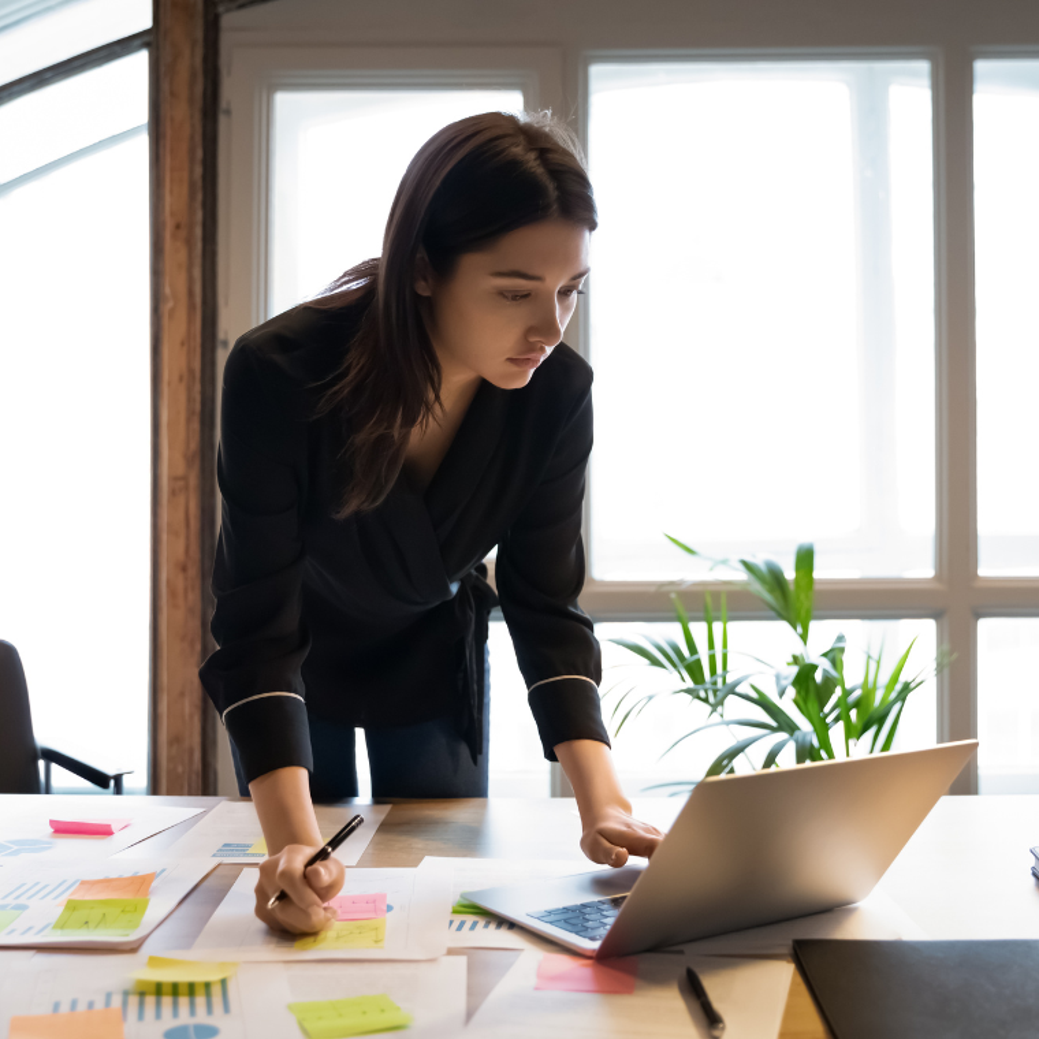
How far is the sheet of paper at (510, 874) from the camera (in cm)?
98.5
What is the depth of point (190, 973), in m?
0.78
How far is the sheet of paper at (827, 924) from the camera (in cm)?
88.6
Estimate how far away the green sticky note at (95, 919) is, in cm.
89.1
